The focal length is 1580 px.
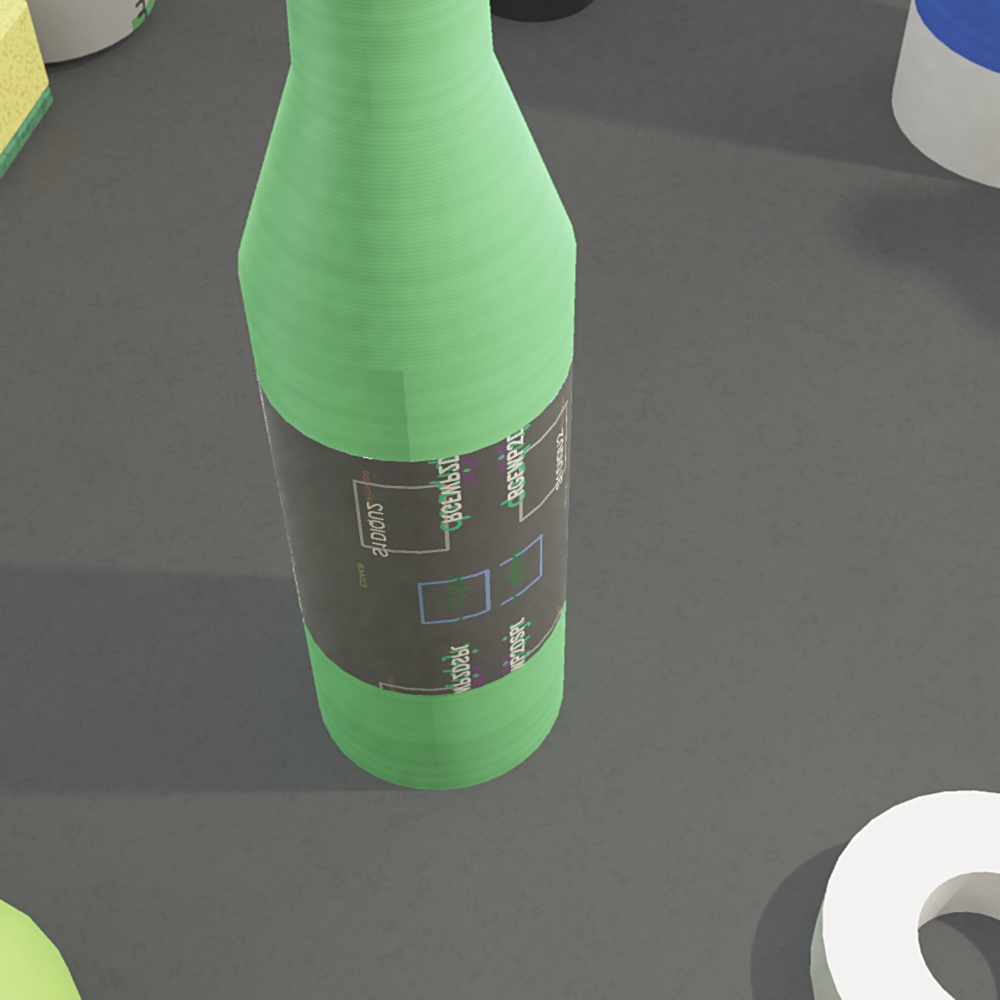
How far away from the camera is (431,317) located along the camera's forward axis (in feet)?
0.843

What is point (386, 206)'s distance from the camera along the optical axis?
0.811 feet

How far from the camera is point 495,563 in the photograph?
12.10 inches

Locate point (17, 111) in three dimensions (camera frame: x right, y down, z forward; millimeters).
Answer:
(-158, -127, 517)

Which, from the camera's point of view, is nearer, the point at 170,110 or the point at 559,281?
the point at 559,281

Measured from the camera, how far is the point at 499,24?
1.863 feet

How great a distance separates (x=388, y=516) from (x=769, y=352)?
0.200m

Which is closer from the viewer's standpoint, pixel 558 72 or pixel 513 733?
pixel 513 733

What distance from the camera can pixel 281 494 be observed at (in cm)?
31.4

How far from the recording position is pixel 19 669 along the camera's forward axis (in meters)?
0.390

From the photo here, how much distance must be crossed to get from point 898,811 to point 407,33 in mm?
201

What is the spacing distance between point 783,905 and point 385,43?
0.689 feet

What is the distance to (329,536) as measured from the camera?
0.303 meters

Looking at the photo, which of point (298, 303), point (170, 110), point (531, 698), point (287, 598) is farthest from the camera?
point (170, 110)

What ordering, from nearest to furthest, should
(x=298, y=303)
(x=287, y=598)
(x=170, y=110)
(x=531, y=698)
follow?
(x=298, y=303) → (x=531, y=698) → (x=287, y=598) → (x=170, y=110)

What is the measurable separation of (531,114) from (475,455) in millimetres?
281

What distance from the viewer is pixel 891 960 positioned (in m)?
0.318

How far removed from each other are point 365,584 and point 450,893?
0.083 metres

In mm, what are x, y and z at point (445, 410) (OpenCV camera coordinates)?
(-9, -15, 270)

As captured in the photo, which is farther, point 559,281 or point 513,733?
point 513,733

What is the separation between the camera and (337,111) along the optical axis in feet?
0.792

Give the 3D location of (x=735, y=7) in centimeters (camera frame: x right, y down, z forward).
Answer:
(8.6, -17.9, 57.3)

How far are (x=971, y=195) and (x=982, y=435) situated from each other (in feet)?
0.344
